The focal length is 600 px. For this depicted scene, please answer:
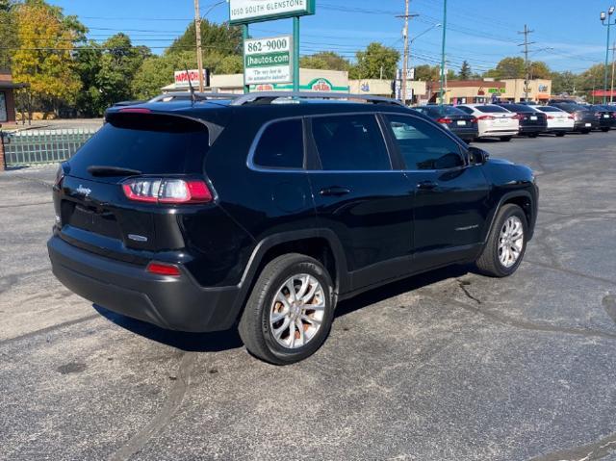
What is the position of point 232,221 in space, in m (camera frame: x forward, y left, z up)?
(3.65, 0.46, 0.05)

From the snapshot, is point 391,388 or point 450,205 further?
point 450,205

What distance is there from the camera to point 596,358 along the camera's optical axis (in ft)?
13.9

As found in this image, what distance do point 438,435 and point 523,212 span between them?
362cm

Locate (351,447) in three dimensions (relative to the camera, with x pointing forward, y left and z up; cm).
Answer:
(317, -23, -114)

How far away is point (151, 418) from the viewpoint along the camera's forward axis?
345cm

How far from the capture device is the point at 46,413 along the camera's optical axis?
349 cm

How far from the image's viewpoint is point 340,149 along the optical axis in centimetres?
447

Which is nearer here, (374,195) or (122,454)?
(122,454)

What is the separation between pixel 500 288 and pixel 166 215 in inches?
146

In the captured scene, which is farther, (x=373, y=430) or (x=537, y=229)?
(x=537, y=229)

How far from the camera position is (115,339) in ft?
15.0

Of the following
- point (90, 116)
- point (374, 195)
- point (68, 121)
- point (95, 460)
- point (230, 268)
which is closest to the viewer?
point (95, 460)

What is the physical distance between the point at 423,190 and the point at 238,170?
1874 mm

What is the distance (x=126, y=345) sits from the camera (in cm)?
445

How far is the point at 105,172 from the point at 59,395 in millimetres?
1419

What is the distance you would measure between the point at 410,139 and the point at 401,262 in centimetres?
107

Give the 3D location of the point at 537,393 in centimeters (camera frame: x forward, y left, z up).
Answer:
(375, -143, -101)

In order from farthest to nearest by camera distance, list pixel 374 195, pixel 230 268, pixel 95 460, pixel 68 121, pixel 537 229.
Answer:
pixel 68 121 > pixel 537 229 > pixel 374 195 > pixel 230 268 > pixel 95 460

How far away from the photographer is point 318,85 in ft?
173

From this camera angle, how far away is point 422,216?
4.99 meters

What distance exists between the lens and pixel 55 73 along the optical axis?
5959cm

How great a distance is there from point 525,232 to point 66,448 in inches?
195
